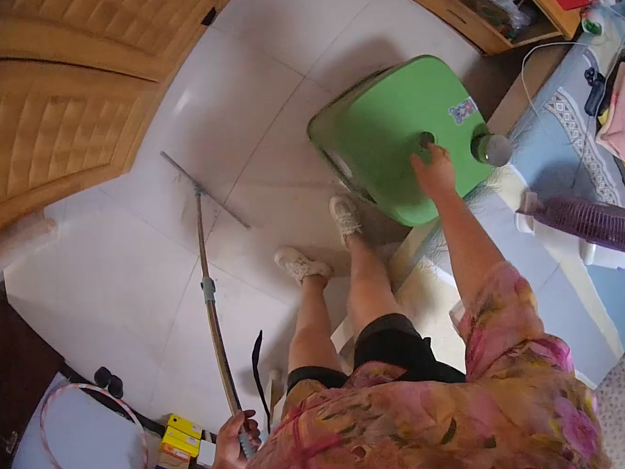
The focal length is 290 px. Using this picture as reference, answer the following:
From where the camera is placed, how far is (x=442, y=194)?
40.0cm

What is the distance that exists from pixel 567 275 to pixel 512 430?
2.897 feet

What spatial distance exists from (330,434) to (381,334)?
0.343 meters

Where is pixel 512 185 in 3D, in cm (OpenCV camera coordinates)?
(46.5, -12.3, 54.4)

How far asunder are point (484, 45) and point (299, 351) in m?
1.167

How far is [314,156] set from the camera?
39.23 inches

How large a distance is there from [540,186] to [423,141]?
1.158 ft

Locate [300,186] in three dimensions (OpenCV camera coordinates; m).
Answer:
(-0.046, -0.174, 1.024)

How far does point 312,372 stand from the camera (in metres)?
0.583

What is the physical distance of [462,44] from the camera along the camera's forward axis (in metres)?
0.822

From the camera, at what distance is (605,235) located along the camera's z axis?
13.34 inches

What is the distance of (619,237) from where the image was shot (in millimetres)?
316

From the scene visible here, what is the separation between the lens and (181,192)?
1026 millimetres

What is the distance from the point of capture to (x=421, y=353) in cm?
50.0

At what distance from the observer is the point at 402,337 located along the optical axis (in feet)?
1.667

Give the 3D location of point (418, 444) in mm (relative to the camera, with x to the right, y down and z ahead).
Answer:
(68, 147, 148)

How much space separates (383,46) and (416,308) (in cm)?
92.0
